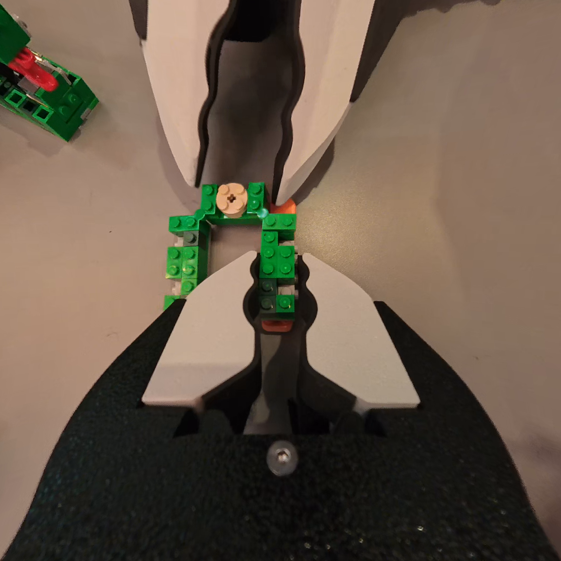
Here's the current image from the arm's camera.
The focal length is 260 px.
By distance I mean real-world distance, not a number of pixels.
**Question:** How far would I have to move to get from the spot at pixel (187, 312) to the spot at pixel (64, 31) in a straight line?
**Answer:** The real-world distance between the spot at pixel (187, 312) and the spot at pixel (64, 31) is approximately 8.2 inches.

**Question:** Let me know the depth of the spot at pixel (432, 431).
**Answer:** The spot at pixel (432, 431) has a depth from the camera of 2.3 inches.

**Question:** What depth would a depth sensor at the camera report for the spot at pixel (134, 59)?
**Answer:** In camera coordinates, the spot at pixel (134, 59) has a depth of 6.3 inches.

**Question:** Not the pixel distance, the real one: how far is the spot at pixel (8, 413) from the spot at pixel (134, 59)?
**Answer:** Between the spot at pixel (8, 413) and the spot at pixel (134, 59), the distance is 8.3 inches.

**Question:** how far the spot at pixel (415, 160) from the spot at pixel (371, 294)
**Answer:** The spot at pixel (415, 160) and the spot at pixel (371, 294) are 3.4 inches apart.

